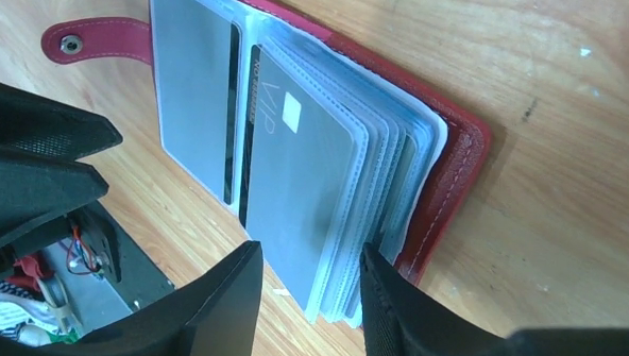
Q1. please estimate depth for the spot at [512, 149]
Roughly is fine. Reply in plain English.
A1. The depth at the spot at [512, 149] is 112 millimetres.

Q2. Distance of the spot at [581, 199] from the lens? Roughly is fine. Reply in plain English.
A2. The distance from the camera to the spot at [581, 199] comes out to 104 millimetres.

Q3. Check if the spot at [233, 98] is closer to camera than the spot at [17, 294].
A3. yes

Q4. Please identify which of the spot at [533, 167] and the spot at [7, 285] is nearest the camera. Reply in plain English.
A4. Of the spot at [533, 167] and the spot at [7, 285], nearest the camera position is the spot at [533, 167].

Q5. What is the Euclidean distance between the spot at [7, 285] and the spot at [30, 272]? Roughly is fine. Reply in plain English.
A5. Going straight from the spot at [7, 285] to the spot at [30, 272] covers 99 millimetres.

